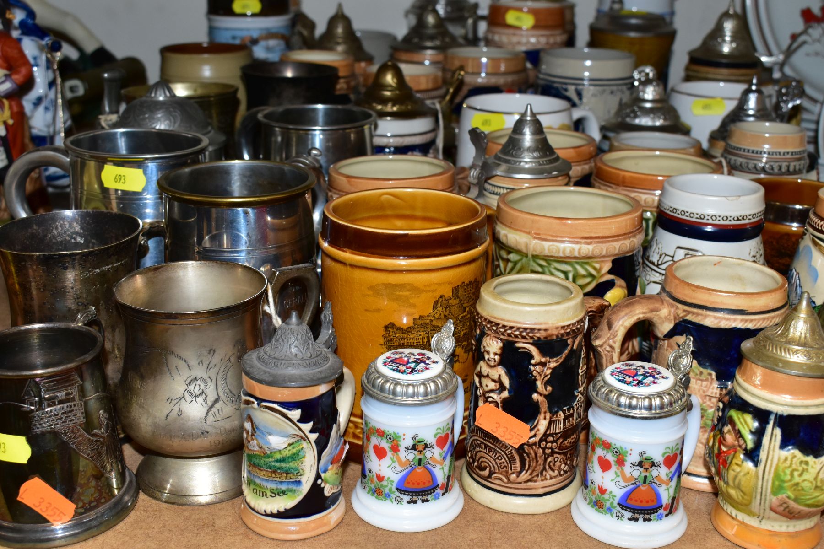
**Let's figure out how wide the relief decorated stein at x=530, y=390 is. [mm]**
56 mm

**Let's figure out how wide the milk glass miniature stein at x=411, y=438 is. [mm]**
44 mm

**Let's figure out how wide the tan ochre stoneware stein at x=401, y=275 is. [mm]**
80 mm

